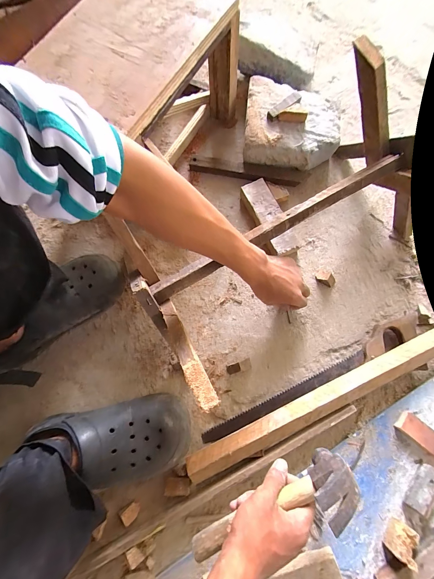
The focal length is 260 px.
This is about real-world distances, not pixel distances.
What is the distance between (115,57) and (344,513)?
25.80 inches

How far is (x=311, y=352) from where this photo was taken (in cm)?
48.3

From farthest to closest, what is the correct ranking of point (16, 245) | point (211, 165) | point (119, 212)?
point (211, 165) → point (16, 245) → point (119, 212)

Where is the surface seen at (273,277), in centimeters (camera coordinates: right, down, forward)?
(8.9, -1.9, 40.8)

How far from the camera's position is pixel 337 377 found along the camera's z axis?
450 millimetres

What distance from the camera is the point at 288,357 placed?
0.482 meters

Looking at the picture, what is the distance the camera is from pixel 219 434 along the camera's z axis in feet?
1.433

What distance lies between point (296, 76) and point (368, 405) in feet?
2.326

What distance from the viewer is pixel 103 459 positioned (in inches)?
14.62

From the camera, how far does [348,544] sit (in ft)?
1.296

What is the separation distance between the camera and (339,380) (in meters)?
0.441

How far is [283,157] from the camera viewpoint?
54.9cm

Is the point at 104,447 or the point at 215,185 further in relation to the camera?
the point at 215,185

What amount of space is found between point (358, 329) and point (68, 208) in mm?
500

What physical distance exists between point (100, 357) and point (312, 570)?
0.459 meters

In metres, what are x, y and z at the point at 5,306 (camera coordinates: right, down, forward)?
(-0.297, 0.024, 0.365)

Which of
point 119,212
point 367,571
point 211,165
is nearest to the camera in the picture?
point 119,212

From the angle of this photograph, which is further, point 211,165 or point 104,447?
point 211,165

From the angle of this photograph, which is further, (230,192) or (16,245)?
(230,192)

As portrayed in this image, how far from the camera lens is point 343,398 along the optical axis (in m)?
0.421

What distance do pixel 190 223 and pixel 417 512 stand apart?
53.9 cm

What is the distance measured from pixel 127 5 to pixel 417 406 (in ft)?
2.692

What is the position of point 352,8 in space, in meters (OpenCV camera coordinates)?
(0.401, -0.832, 0.770)
